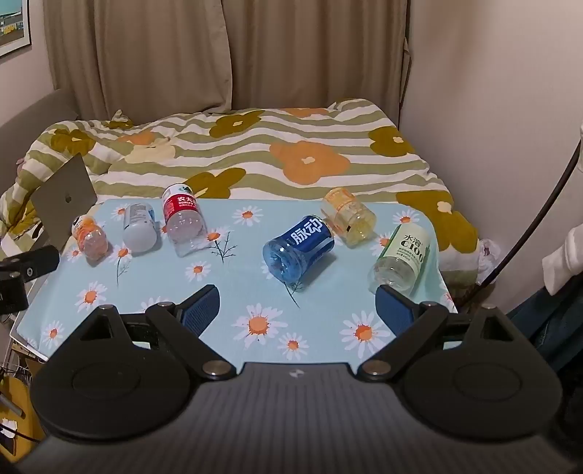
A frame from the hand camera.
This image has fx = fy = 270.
1. Find the depth of pixel (433, 99). Report lengths in metres.
1.023
2. Give a pixel on a striped flower quilt, and its distance along the optical axis in metres. Answer "missing" if you can't see it.
(255, 146), 0.963 m
3. I'm checking: the daisy-print table @ (233, 266) further than 0.9 m from the camera? (Y/N)
Answer "missing" if you can't see it.
N
